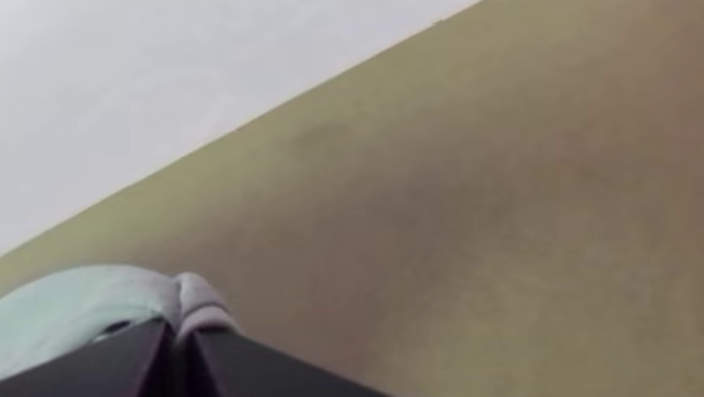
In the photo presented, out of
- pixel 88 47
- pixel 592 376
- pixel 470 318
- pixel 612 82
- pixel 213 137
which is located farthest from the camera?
pixel 213 137

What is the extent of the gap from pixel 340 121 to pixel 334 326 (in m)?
0.119

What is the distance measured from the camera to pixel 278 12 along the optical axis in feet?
0.998

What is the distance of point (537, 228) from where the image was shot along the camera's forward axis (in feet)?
0.688

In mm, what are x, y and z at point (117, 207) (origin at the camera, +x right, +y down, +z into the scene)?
(-136, 6, 307)

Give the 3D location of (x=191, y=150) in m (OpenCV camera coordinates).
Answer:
(-0.097, -0.029, 0.329)

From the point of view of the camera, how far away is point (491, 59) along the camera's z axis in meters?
0.281

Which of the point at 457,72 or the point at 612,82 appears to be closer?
the point at 612,82

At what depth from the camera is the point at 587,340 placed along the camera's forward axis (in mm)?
174

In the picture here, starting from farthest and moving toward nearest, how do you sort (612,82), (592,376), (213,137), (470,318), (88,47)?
1. (213,137)
2. (88,47)
3. (612,82)
4. (470,318)
5. (592,376)

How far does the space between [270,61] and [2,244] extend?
0.223m

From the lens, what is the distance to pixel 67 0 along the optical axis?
260 mm

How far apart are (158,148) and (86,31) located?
0.085 metres

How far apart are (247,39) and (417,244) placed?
0.526 ft

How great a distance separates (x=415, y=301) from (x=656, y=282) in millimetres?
92

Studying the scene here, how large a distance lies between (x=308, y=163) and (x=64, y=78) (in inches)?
5.90

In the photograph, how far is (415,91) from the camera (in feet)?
0.939

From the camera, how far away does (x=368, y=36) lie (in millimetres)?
327

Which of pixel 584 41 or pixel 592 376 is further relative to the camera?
pixel 584 41

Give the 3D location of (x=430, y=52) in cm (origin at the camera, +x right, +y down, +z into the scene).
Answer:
(4.6, -7.9, 30.3)

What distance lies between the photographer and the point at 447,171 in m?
0.244

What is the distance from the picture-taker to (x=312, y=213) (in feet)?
0.833

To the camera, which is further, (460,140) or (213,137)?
(213,137)
